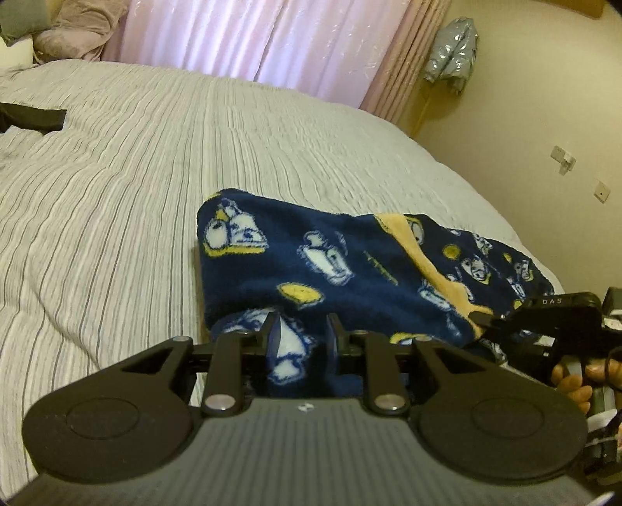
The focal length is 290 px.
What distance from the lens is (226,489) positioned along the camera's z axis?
0.04 metres

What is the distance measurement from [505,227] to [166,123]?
1100 millimetres

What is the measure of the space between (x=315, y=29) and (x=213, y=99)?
1309 mm

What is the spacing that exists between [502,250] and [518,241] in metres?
0.51

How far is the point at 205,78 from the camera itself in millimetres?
1018

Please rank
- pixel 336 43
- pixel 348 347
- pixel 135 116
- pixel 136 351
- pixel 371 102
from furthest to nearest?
1. pixel 371 102
2. pixel 336 43
3. pixel 135 116
4. pixel 136 351
5. pixel 348 347

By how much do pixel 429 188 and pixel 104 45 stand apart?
1940 millimetres

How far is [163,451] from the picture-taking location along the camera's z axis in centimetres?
4.1

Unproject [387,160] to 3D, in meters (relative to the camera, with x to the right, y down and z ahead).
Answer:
(0.264, -0.286, 0.878)

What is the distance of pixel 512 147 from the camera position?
1516 millimetres

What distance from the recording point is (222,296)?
0.19 meters

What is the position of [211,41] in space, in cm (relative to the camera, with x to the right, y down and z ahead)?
(-60.2, -131.2, 141.0)

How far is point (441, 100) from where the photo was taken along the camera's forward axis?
2.06m

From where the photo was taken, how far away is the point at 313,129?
851 mm

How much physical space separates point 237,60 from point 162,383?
6.555 ft

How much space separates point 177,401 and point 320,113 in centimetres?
117.6

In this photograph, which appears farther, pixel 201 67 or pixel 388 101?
pixel 388 101

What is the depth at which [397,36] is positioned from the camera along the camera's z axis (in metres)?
1.67

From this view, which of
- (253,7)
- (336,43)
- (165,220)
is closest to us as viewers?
(165,220)

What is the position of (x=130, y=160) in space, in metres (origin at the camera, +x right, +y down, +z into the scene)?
(-0.285, -0.142, 0.389)

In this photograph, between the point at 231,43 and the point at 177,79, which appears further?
the point at 231,43

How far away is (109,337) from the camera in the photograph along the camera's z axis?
0.17 metres

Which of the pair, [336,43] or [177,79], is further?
[336,43]
